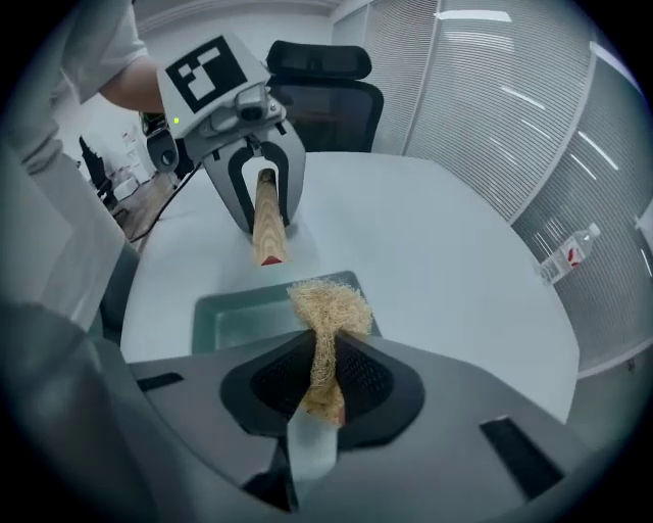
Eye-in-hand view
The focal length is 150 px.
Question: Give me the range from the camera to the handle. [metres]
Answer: 0.156 metres

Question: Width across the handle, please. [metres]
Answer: 0.031 metres

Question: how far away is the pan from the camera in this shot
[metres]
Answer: 0.151 metres

